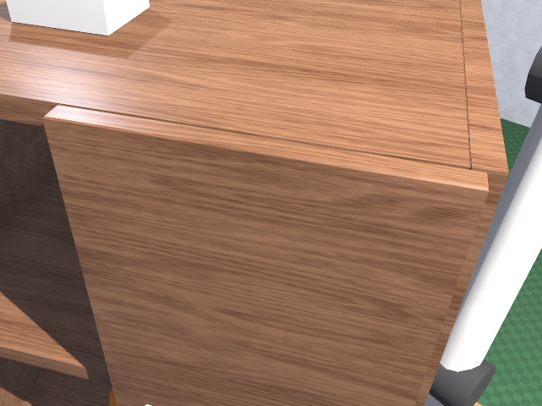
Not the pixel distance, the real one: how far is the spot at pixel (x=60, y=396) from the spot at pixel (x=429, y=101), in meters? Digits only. 0.603
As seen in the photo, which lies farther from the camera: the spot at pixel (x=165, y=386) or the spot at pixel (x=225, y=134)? spot at pixel (x=165, y=386)
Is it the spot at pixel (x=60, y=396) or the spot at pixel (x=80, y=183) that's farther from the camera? spot at pixel (x=60, y=396)
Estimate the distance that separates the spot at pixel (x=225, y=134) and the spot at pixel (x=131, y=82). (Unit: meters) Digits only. 0.077
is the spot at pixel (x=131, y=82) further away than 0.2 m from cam Yep.
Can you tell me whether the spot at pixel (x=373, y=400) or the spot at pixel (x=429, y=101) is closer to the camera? spot at pixel (x=429, y=101)
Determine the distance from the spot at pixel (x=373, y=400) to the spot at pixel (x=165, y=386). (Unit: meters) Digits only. 0.151
